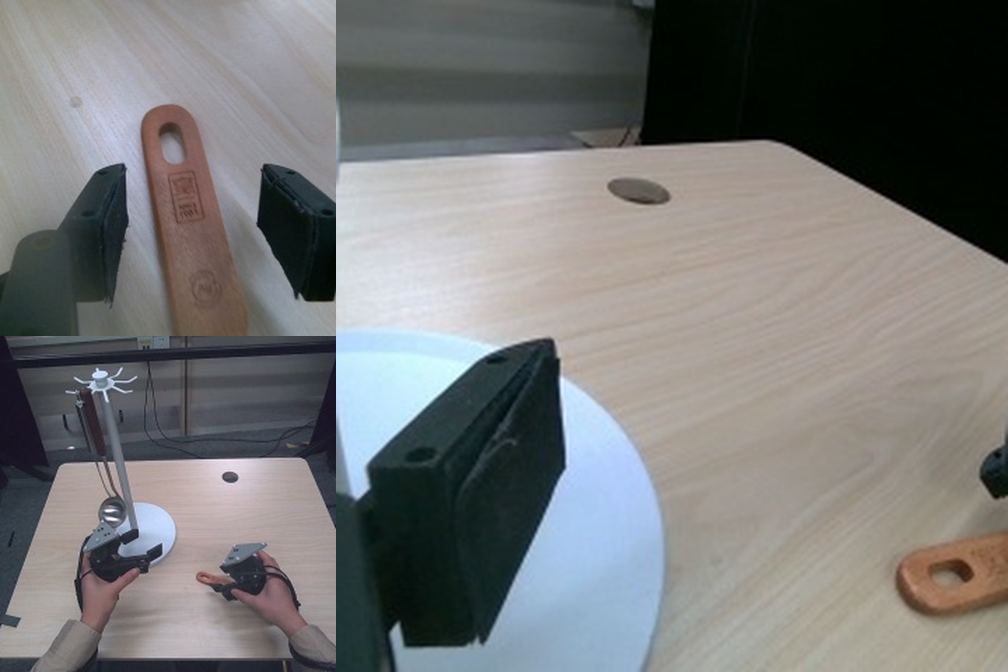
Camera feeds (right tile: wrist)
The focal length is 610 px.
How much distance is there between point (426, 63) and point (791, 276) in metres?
1.265

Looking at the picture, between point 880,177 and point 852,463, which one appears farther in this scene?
point 880,177

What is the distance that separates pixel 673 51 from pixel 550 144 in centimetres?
53.1

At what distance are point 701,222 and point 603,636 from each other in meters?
0.318

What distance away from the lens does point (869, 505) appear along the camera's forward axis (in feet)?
0.812

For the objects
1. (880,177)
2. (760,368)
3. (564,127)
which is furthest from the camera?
(564,127)

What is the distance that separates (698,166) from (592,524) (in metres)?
0.395

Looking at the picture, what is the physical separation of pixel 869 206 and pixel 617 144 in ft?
4.950

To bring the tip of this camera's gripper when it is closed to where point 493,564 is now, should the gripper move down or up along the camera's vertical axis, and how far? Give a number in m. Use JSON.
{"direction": "down", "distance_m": 0.021}

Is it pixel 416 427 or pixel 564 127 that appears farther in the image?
pixel 564 127

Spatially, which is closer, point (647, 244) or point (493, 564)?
point (493, 564)

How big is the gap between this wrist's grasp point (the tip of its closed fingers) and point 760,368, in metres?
0.202

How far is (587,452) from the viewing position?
23.2 cm

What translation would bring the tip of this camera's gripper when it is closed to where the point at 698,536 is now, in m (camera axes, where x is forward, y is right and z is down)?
(0.111, -0.010, 0.067)

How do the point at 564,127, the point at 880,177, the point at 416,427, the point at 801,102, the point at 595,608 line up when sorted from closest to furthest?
the point at 416,427 → the point at 595,608 → the point at 880,177 → the point at 801,102 → the point at 564,127

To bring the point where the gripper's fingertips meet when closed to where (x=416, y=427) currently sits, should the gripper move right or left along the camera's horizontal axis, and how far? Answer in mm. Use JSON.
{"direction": "left", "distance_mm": 51}

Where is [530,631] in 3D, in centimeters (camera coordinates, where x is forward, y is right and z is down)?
(17.4, -3.9, 8.3)

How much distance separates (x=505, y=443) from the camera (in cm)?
7.9

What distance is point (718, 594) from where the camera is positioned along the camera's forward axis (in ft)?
0.668

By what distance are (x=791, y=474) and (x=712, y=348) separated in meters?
0.087

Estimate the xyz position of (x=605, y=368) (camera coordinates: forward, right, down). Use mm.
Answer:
(289, -30, 15)

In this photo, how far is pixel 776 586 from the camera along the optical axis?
8.26 inches

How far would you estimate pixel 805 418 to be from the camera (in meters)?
0.286

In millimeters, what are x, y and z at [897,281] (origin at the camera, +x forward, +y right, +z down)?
(427, 164, -40)

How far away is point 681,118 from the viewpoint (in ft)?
4.553

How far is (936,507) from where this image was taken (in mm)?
252

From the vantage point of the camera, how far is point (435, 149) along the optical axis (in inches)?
58.26
